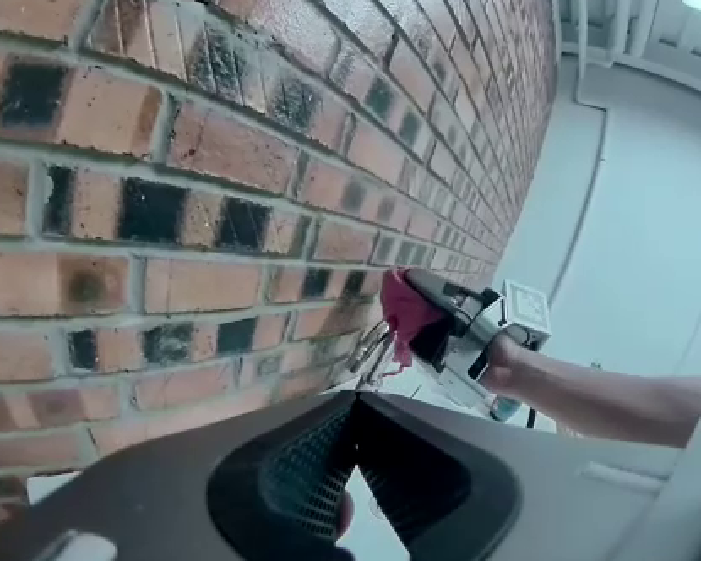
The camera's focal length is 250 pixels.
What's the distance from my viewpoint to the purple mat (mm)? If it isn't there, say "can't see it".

can't see it

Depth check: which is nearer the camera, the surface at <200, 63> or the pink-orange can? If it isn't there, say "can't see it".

can't see it

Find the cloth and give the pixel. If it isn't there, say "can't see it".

<404, 313>

